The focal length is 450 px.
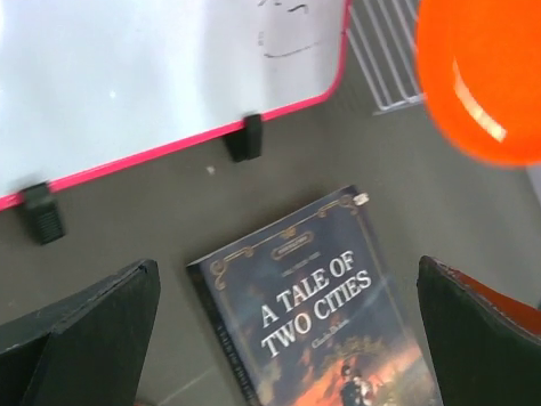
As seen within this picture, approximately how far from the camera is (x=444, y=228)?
18.60 inches

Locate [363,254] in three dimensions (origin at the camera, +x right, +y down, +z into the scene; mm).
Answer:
(72, 40, 344)

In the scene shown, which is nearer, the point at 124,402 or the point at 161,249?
the point at 124,402

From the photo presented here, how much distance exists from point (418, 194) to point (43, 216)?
1.168 feet

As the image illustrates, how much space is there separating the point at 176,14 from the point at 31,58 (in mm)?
77

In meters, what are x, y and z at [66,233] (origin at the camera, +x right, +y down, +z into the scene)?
(-0.111, 0.017, 0.245)

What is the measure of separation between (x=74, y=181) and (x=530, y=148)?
246 mm

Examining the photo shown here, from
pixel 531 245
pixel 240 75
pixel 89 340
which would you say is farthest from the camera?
pixel 531 245

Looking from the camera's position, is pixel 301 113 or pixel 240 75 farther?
pixel 301 113

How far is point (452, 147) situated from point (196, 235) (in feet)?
1.187

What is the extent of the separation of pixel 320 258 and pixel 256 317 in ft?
0.226

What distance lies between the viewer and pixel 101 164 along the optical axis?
9.29 inches

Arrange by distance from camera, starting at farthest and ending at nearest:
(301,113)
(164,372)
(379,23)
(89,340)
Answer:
(379,23), (301,113), (164,372), (89,340)

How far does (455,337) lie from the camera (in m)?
0.111

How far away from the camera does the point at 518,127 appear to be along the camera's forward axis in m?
0.245

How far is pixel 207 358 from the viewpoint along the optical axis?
27.6 cm

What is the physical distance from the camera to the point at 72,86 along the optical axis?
0.691 ft

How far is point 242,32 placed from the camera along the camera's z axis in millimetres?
272

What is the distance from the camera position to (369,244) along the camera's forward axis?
0.349m

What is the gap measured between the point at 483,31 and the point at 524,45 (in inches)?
1.10

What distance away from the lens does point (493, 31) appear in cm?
22.5

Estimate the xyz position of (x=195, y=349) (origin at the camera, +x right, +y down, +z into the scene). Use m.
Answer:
(-0.046, 0.090, 0.273)

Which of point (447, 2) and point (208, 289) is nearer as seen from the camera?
point (447, 2)
